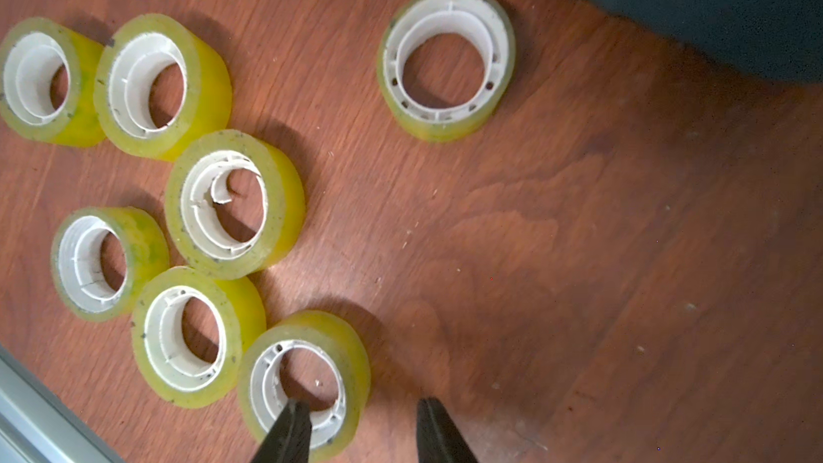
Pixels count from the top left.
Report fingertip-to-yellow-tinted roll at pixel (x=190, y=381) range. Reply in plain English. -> The yellow-tinted roll at pixel (x=190, y=381) is 7.4 cm away.
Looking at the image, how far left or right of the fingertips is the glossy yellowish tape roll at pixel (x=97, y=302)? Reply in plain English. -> Just about 11.1 cm to the left.
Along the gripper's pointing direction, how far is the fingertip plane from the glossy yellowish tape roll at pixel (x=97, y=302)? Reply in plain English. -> 4.6 cm from the fingertips.
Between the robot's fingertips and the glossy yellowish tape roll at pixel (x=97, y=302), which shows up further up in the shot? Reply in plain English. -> In the shot, the glossy yellowish tape roll at pixel (x=97, y=302) appears further up.
